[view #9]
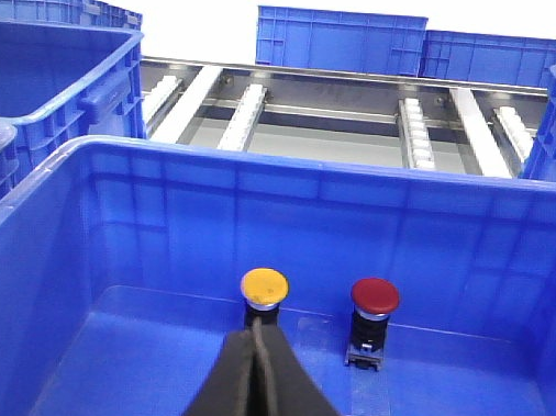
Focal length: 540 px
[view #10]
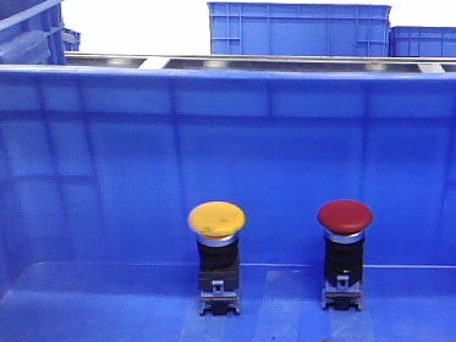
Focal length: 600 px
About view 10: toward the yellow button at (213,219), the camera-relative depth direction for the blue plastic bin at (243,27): closer
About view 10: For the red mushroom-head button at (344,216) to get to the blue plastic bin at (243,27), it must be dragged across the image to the left.
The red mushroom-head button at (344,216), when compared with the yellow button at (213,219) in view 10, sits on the right.
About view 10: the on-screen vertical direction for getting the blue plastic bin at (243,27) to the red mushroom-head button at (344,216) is down
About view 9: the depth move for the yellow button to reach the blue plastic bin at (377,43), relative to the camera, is farther
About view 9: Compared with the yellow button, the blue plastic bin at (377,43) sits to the right in the photo.
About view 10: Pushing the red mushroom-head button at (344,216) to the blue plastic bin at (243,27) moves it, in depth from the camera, farther
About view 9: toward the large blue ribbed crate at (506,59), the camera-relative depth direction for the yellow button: farther
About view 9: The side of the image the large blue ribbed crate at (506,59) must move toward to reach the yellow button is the left.
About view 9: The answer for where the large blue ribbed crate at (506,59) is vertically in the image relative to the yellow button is up.
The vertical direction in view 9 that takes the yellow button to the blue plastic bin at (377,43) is up.
